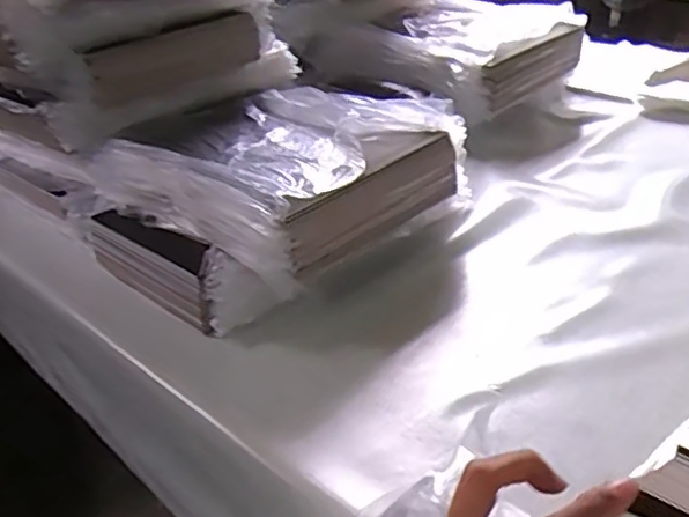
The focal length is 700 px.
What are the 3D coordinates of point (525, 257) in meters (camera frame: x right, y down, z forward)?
(0.215, -0.001, 0.817)

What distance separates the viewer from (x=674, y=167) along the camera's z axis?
0.969 metres

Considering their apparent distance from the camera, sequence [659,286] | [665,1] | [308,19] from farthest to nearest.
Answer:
[665,1]
[308,19]
[659,286]

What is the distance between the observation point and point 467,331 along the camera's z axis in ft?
2.432

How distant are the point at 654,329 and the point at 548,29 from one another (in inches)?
26.48

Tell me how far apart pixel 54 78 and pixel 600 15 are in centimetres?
187.6

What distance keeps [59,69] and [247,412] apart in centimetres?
51.1

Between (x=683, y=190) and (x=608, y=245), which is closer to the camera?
(x=608, y=245)

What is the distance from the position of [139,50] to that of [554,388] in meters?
0.666

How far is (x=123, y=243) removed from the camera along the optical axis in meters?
0.929

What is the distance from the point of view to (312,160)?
80.0 centimetres

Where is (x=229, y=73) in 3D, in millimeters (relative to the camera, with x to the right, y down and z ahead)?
(-161, -263, 1029)

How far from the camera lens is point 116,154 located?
2.863ft

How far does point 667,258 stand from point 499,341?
22.7 cm

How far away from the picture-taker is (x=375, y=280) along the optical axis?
2.606 feet

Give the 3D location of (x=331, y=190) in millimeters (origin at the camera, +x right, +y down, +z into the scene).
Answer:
(-12, -69, 717)

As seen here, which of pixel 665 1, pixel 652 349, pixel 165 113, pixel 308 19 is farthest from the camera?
pixel 665 1

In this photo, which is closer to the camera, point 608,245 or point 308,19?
point 608,245

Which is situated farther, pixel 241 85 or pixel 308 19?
pixel 308 19

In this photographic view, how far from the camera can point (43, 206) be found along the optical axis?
1144 millimetres

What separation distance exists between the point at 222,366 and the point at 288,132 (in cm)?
31.5

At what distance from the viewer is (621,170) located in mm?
990

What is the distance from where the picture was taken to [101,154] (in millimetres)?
907
